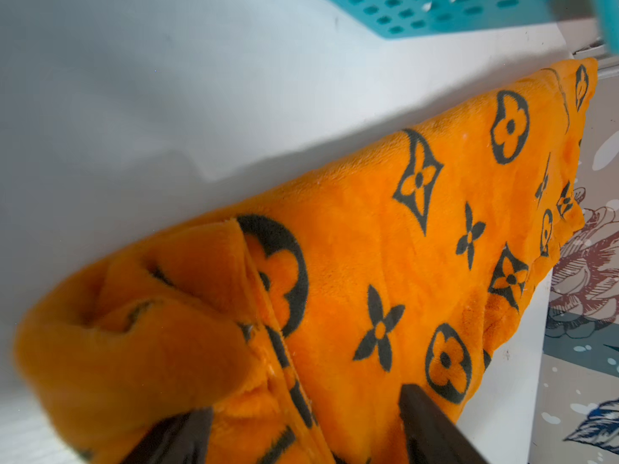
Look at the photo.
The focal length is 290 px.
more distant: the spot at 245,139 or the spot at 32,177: the spot at 245,139
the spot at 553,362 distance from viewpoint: 55.4 cm
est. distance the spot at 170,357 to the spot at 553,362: 73.1 cm
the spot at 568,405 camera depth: 53.5 cm
